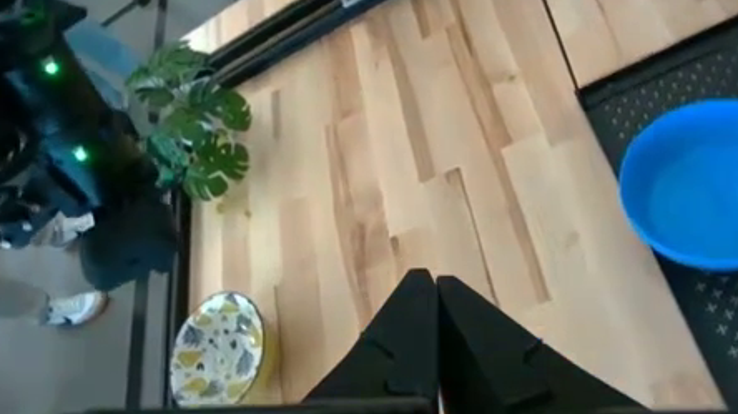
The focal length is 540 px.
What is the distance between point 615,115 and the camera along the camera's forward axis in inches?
18.17

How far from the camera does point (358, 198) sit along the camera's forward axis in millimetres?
578

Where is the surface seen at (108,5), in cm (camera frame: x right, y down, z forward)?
(-154.7, -119.9, 324.4)

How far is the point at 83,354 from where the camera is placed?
205.0 centimetres

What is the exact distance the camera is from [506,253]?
1.536 feet

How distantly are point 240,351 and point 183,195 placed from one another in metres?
0.247

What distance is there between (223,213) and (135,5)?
292.1 cm

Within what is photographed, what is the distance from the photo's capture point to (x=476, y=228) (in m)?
0.492

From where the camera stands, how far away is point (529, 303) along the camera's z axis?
0.440m

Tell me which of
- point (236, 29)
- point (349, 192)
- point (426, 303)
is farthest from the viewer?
point (236, 29)

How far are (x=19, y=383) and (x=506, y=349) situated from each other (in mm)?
2630

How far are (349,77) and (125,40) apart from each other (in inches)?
109.51

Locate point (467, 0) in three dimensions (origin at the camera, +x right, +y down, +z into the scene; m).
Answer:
(0.113, -0.236, 0.608)

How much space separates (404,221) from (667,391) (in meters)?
0.268

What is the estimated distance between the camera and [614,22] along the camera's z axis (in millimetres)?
500

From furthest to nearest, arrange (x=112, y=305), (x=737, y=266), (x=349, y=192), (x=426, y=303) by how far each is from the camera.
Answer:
1. (x=112, y=305)
2. (x=349, y=192)
3. (x=737, y=266)
4. (x=426, y=303)

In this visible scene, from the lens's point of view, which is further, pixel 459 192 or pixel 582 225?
pixel 459 192

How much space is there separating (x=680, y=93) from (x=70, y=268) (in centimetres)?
237.8

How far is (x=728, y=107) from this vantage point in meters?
0.362

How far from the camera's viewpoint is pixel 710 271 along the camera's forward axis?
37.8 cm

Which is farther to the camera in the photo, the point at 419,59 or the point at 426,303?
the point at 419,59

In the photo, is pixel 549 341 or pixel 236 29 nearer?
pixel 549 341

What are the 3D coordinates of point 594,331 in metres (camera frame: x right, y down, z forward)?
(0.174, 0.096, 0.407)
